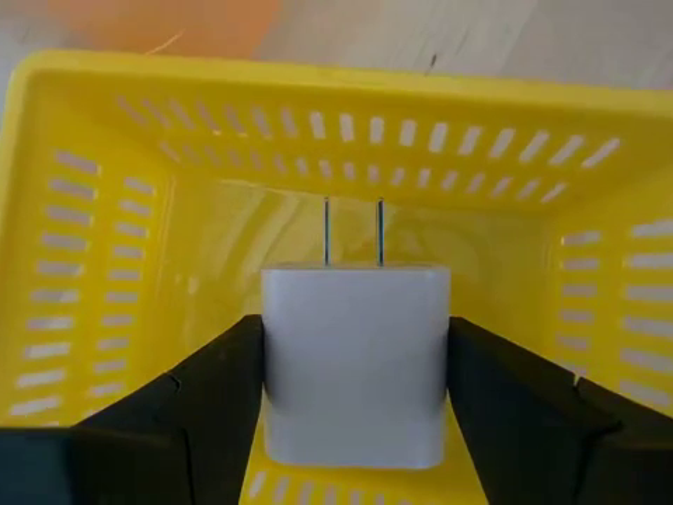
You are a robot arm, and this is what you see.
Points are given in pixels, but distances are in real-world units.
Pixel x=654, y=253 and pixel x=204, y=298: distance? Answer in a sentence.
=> They're about 124 mm apart.
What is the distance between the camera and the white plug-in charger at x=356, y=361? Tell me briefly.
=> Maybe 101 mm.
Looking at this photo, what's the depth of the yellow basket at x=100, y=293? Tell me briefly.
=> Somewhere near 126 mm.
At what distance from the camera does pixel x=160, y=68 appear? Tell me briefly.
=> About 96 mm from the camera.
